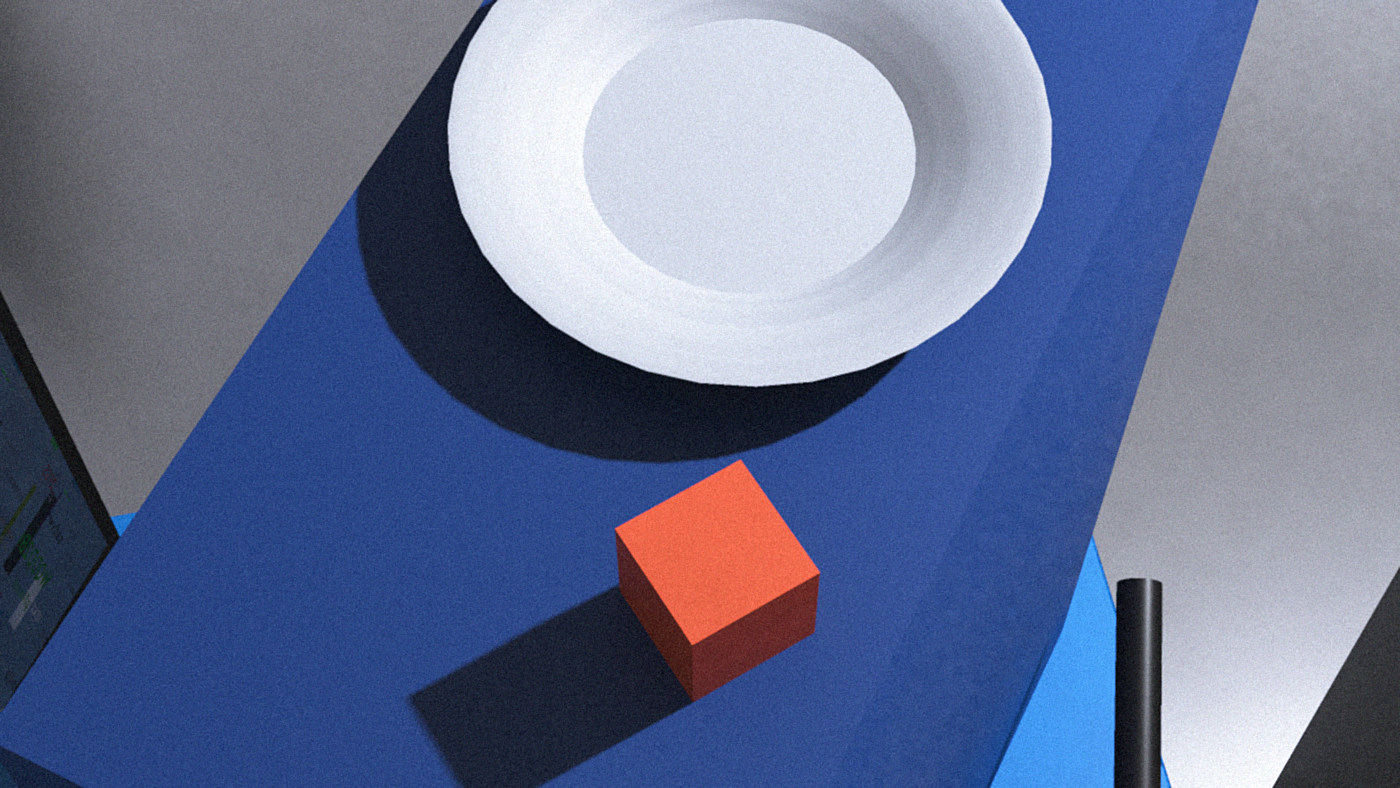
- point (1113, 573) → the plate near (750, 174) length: 67.4 inches
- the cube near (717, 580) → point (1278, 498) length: 73.5 inches
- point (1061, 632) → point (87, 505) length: 19.8 inches
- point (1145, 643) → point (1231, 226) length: 55.8 inches
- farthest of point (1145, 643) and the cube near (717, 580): Point (1145, 643)
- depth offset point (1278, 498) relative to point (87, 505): 48.3 inches
